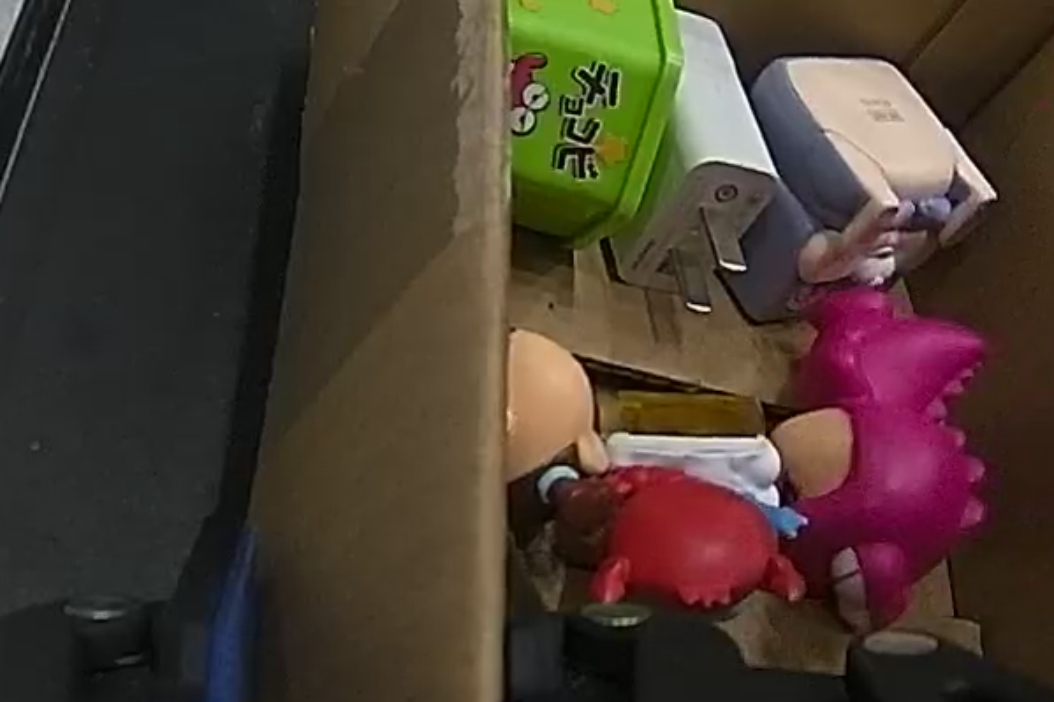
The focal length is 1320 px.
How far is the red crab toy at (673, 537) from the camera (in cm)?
20.8
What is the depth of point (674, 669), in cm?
9.3
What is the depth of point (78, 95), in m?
0.253
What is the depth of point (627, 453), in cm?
21.0
